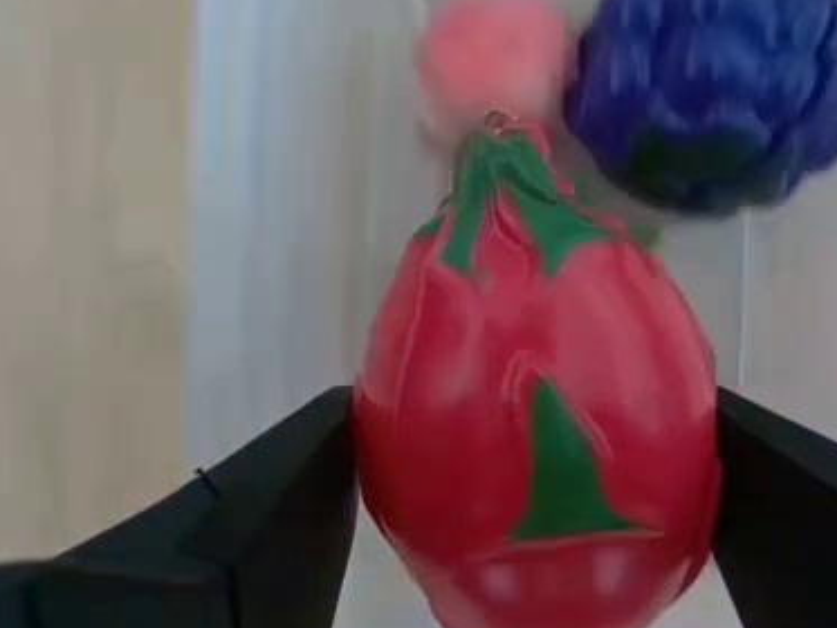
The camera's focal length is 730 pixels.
Q1. Which side of centre, right or left, is the only one the purple berry is absent from?
A1. left

Q2. If the purple berry slides left in the image, does the sideways gap between it and the pink ball get smaller?
A2. yes

